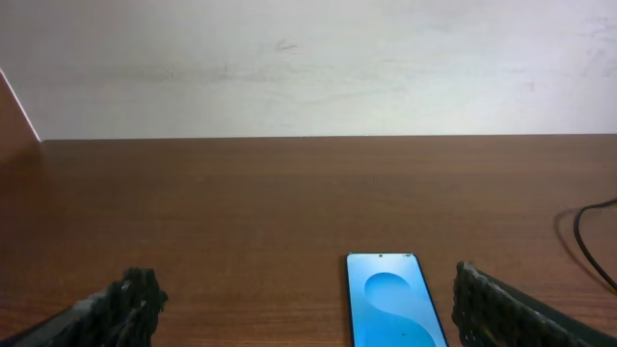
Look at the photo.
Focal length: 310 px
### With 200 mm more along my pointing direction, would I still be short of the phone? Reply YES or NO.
NO

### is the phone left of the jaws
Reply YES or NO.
NO

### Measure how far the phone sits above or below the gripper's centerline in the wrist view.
Down by 156 mm

